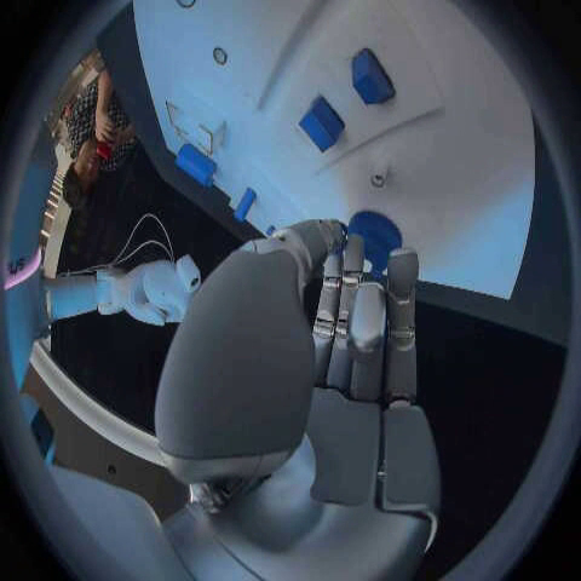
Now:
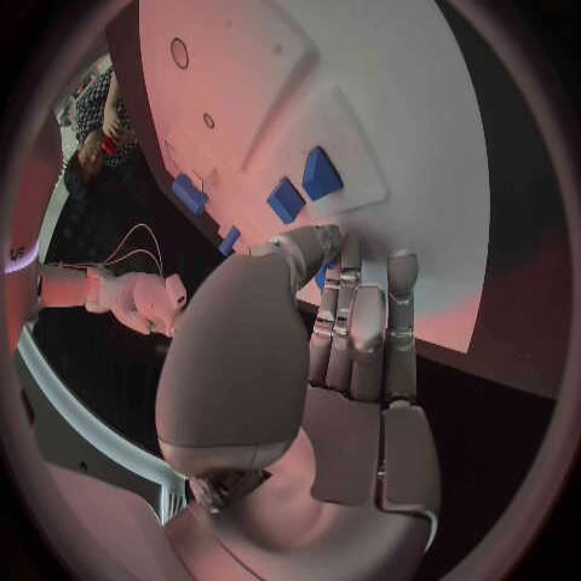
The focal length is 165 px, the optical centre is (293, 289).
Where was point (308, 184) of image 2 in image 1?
[359, 84]
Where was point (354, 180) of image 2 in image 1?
[406, 87]
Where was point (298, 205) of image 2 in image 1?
[336, 128]
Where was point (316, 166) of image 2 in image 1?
[367, 64]
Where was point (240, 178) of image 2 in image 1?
[256, 121]
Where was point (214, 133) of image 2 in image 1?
[227, 70]
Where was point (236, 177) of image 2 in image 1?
[251, 121]
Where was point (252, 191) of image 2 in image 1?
[272, 133]
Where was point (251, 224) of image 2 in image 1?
[269, 179]
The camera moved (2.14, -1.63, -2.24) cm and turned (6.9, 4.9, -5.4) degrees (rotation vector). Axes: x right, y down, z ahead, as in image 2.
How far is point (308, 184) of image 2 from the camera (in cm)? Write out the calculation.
Match in image 1: (359, 84)
Lens distortion: too large to triangulate
Depth by eye ≈ 7.3 cm
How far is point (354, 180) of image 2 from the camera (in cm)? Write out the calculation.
Match in image 1: (406, 87)
Lens distortion: too large to triangulate
Depth by eye ≈ 7.6 cm
